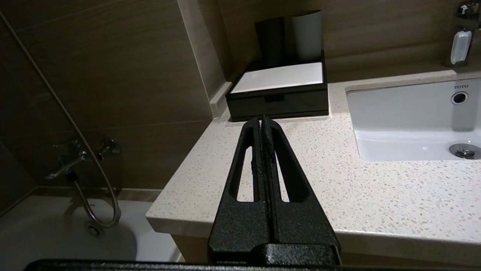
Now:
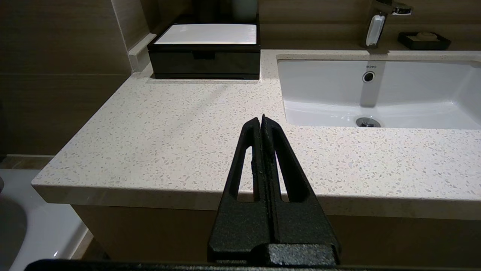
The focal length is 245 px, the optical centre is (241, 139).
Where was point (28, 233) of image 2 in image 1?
[137, 255]
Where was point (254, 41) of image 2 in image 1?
[320, 80]
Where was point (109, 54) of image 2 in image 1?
[195, 104]
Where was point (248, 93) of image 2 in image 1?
[318, 129]
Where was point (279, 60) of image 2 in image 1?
[348, 92]
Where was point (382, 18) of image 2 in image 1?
[468, 33]
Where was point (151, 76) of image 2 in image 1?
[228, 120]
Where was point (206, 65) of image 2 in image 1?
[276, 107]
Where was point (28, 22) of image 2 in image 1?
[140, 88]
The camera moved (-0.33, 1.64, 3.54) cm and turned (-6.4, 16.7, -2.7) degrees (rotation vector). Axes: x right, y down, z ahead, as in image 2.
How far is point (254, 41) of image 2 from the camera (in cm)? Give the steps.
In image 1: (320, 80)
Lens distortion: small
Corrected for the turn = (320, 80) rotated by (6.4, -16.7, 2.7) degrees = (250, 56)
Shift in y = 56 - 41 = 15 px
Pixels from centre = 56 - 139 = -83 px
Depth = (focal length * move down - pixels from centre * move ahead) / shift = (245 * 1.64 - (-83) * 3.54) / 15 = (401.8 - (-293.82)) / 15 = 695.62 / 15 = 46.4 cm
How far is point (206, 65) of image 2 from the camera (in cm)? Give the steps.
In image 1: (276, 107)
Lens distortion: small
Corrected for the turn = (276, 107) rotated by (6.4, -16.7, 2.7) degrees = (206, 78)
Shift in y = 78 - 65 = 13 px
Pixels from centre = 78 - 139 = -61 px
Depth = (focal length * move down - pixels from centre * move ahead) / shift = (245 * 1.64 - (-61) * 3.54) / 13 = (401.8 - (-215.94)) / 13 = 617.74 / 13 = 47.5 cm
